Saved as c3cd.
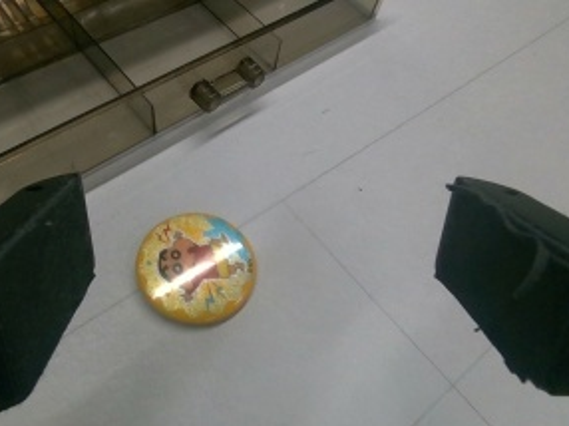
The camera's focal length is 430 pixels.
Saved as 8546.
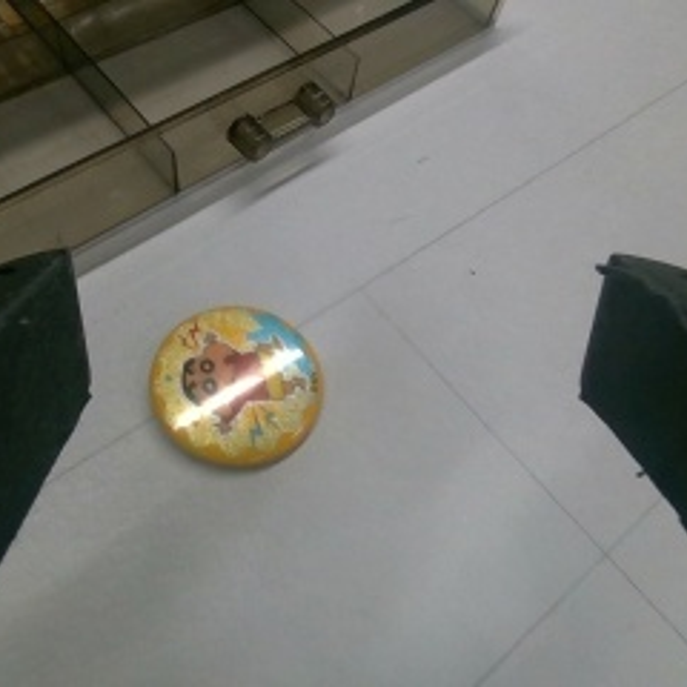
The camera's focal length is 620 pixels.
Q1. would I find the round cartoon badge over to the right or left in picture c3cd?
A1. Left.

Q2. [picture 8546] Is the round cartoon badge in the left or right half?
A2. Left.

